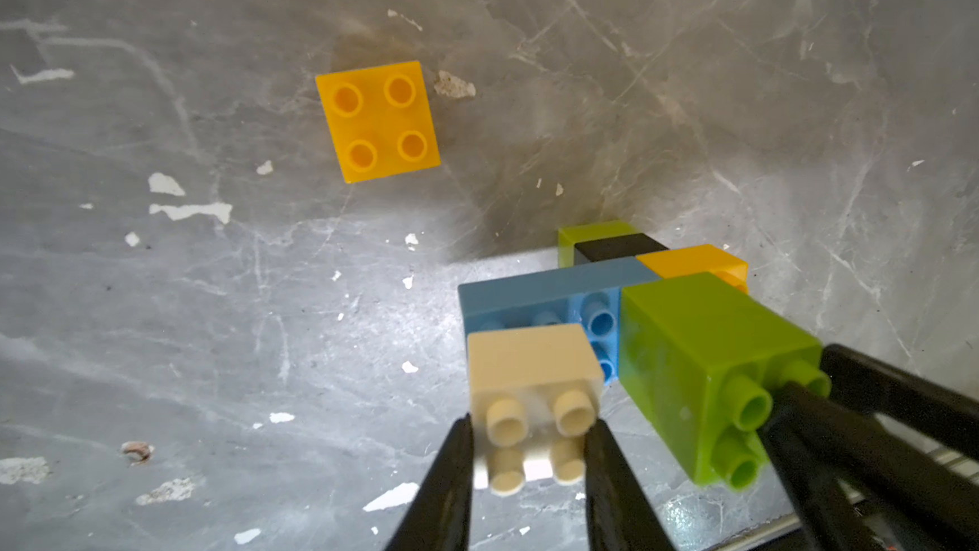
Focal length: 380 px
When the yellow lego brick near [375, 102] and the lime green brick near [709, 351] are compared, the object farther from the robot's fingertips is the yellow lego brick.
Horizontally in the image, the blue brick near [574, 295] is, relative to the yellow lego brick near [375, 102], to the right.
The answer for where the yellow lego brick near [375, 102] is vertically in the image relative to the blue brick near [574, 295] is up.
